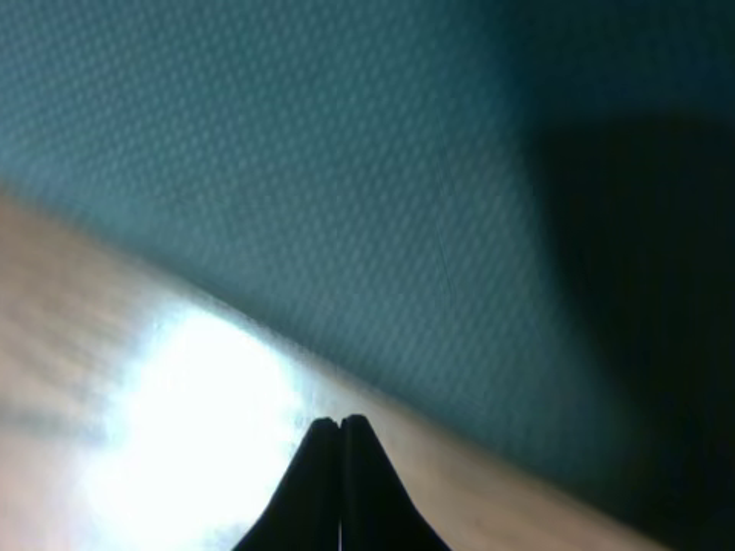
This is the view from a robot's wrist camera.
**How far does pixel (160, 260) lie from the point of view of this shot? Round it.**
13 centimetres.

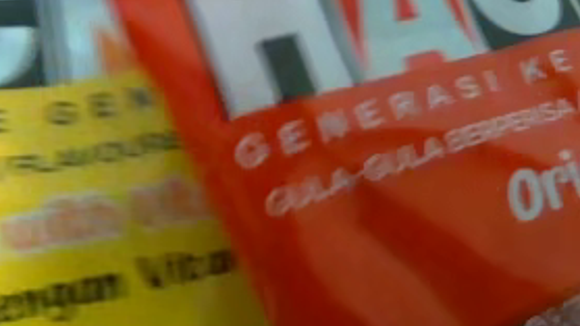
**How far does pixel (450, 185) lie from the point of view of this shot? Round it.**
8 centimetres.

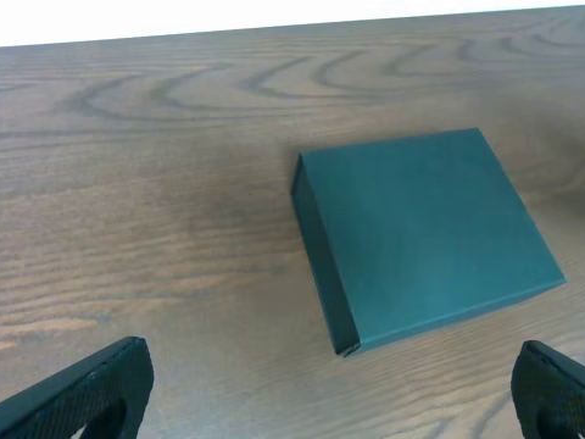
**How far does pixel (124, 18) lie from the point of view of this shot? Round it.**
51 centimetres.

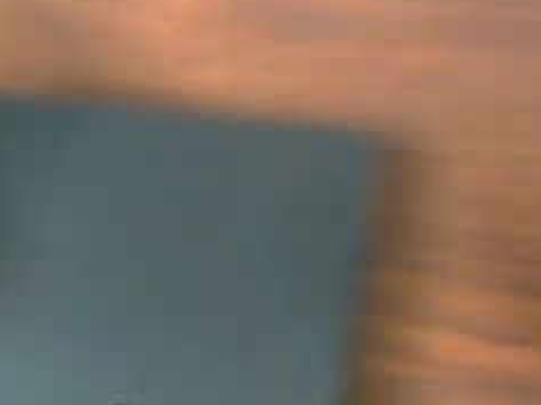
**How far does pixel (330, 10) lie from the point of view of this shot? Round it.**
48 centimetres.

